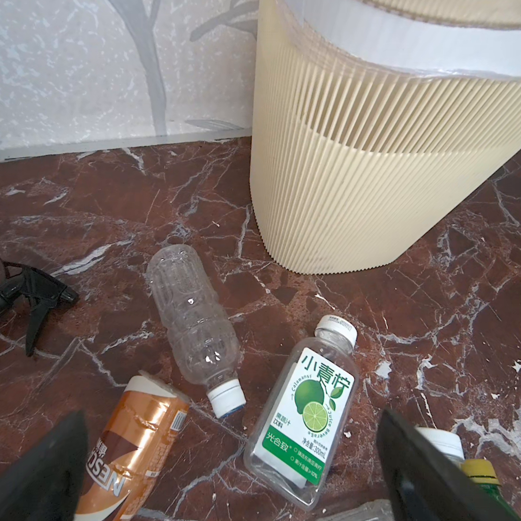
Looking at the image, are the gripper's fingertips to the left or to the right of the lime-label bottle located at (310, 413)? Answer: left
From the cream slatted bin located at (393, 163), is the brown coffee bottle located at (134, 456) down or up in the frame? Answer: down
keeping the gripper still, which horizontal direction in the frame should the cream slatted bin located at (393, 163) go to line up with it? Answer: left
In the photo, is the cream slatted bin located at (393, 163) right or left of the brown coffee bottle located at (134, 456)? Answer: right
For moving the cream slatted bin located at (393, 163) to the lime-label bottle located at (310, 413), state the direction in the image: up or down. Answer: down
